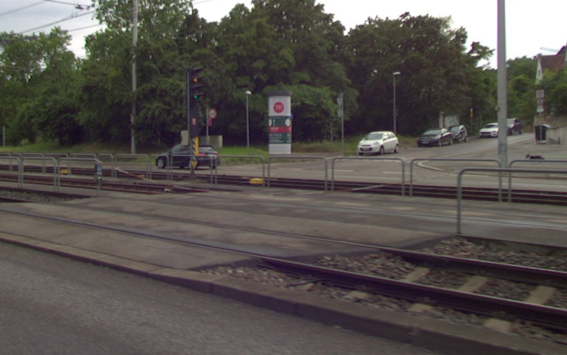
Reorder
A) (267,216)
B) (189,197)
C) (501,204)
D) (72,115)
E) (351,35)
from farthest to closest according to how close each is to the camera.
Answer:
(351,35), (72,115), (189,197), (501,204), (267,216)

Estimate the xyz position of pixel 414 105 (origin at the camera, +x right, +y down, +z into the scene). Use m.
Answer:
(13.33, -7.15, 56.42)

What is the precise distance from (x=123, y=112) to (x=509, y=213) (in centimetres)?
3274

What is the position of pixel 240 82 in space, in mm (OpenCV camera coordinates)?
(-3532, -7496, 43264)

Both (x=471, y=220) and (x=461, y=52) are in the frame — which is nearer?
(x=471, y=220)

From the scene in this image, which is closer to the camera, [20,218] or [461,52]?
[20,218]

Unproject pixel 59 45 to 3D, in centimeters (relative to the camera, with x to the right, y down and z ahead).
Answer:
(-3032, -1719, 6971)

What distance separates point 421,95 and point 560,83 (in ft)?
93.7

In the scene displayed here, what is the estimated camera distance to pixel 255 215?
10.0 metres

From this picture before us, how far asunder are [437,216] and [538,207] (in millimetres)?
2827

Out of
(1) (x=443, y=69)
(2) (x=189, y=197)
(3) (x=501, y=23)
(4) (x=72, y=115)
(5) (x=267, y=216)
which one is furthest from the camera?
(1) (x=443, y=69)

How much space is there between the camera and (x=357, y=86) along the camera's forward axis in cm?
5798

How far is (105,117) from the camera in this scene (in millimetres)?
41556

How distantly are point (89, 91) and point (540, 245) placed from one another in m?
36.2

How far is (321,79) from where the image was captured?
48319mm

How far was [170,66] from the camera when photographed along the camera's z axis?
127 feet

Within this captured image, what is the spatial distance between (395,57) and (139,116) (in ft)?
93.6

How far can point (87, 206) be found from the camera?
12.1m

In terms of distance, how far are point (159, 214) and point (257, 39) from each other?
121 ft

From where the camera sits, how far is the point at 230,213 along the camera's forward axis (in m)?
10.5

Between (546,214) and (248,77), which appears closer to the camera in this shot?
(546,214)

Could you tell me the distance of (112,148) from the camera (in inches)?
1680

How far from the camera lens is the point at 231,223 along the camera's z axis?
370 inches
